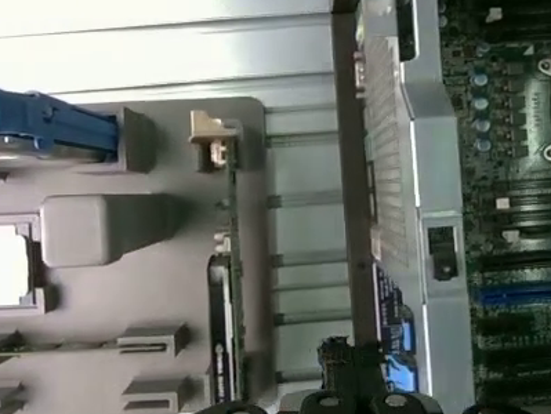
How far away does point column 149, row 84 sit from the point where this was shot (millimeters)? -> 369 millimeters
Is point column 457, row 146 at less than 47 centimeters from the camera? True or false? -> True
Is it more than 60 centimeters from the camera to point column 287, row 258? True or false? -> False
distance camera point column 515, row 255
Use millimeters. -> 336 millimeters
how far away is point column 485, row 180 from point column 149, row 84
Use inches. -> 9.0 inches
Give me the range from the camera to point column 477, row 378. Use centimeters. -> 34.2 centimeters
